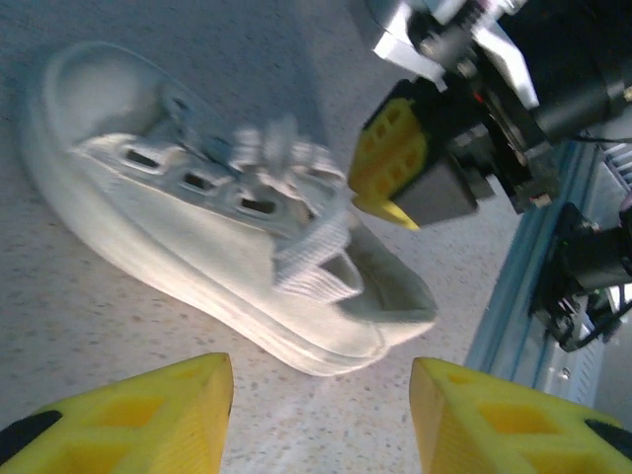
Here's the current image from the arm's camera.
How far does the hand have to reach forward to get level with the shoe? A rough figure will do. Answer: Roughly 0.09 meters
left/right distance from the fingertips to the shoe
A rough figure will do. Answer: 0.04 meters to the left
